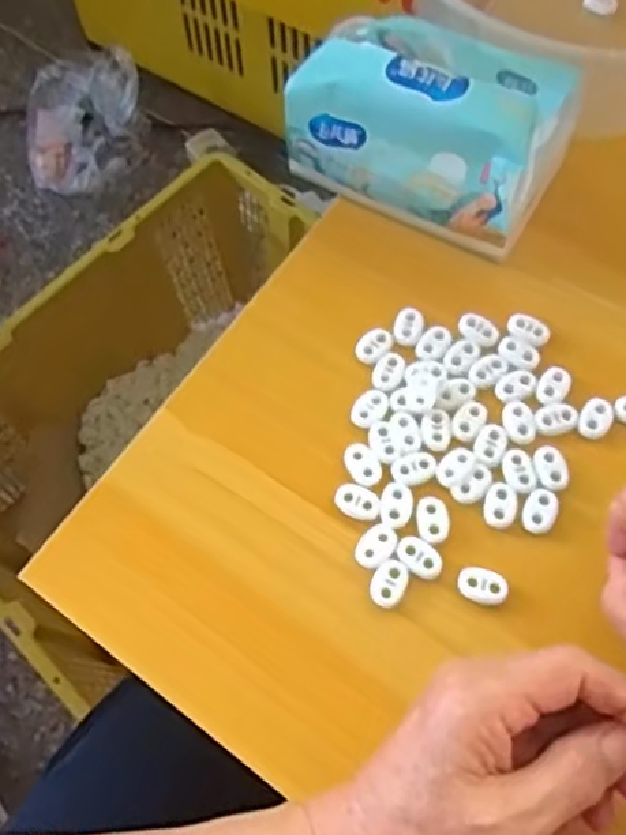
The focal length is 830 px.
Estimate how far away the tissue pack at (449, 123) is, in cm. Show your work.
Opposite edges: (296, 67), (555, 172)
Real size ≈ 16.0 cm
Apparent size = √((555 - 296)² + (172 - 67)²) = 279 px
Distance = focal length × real size / apparent size = 830 × 16.0 / 279 = 47.6 cm
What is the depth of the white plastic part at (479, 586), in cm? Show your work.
Opposite edges: (456, 586), (508, 586)
Real size ≈ 2.4 cm
Apparent size = 508 - 456 = 52 px
Distance = focal length × real size / apparent size = 830 × 2.4 / 52 = 38.3 cm
